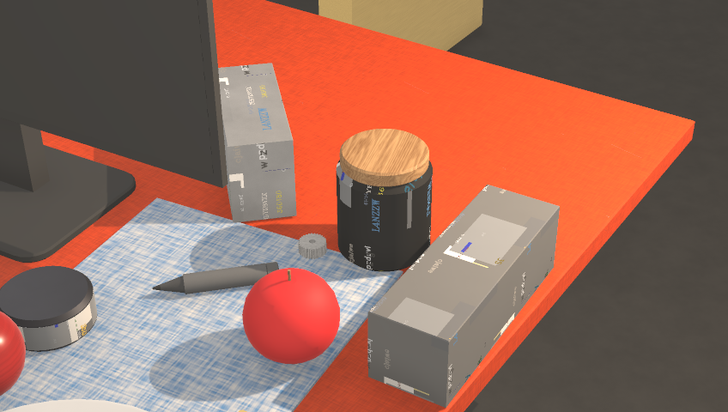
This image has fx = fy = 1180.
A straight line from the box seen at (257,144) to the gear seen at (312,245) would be one hundred eleven millimetres long.
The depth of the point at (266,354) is nine hundred seventy-seven millimetres.
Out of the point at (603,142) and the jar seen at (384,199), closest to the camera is the jar seen at (384,199).
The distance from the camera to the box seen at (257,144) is one thousand one hundred thirty-two millimetres.
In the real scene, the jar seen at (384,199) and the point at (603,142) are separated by three hundred fifty-nine millimetres, point to point.
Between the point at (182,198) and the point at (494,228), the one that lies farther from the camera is the point at (182,198).
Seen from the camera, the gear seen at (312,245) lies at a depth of one thousand one hundred twenty-five millimetres.
